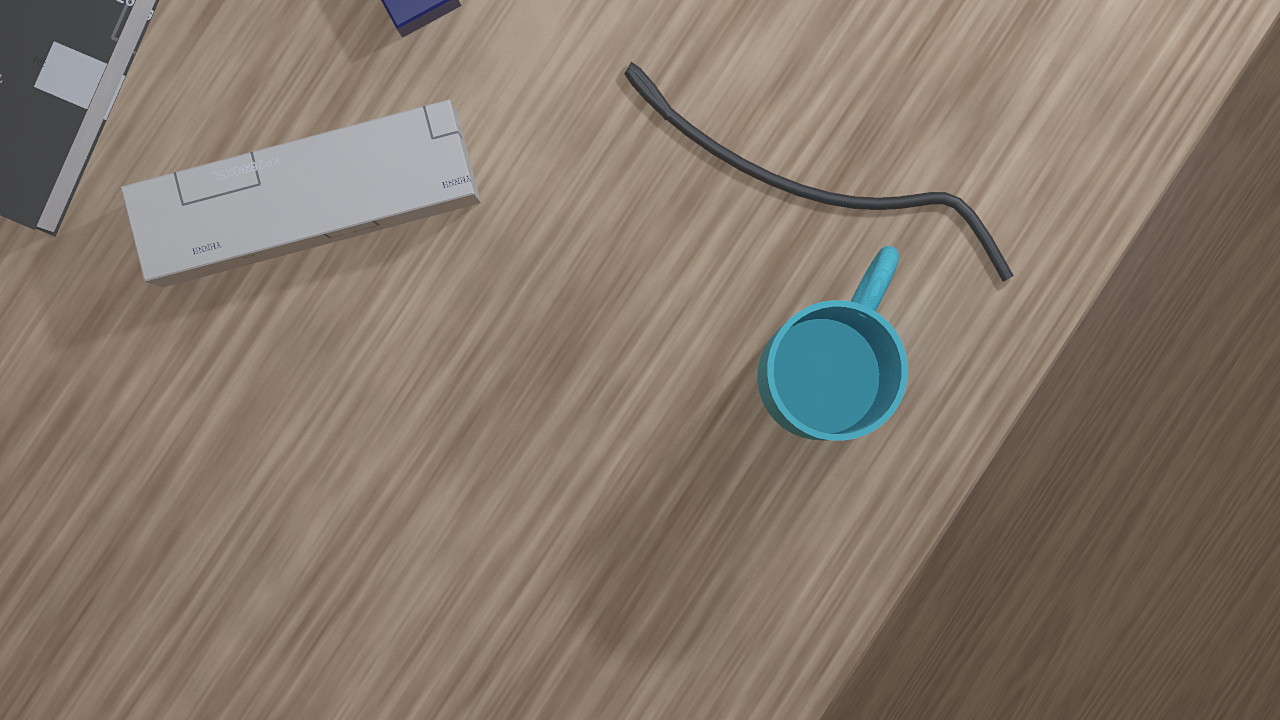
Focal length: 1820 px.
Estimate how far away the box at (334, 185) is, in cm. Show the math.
Real size ~ 17.4 cm
Endpoints: (134, 239), (467, 150)
Size in pixels = sqrt((467 - 134)**2 + (239 - 150)**2) = 345 px
Distance from the camera = focal length * real size / size in pixels = 1820 * 17.4 / 345 = 91.8 cm
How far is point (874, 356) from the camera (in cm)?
94.3
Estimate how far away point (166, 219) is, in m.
0.918
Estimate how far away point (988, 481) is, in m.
1.635
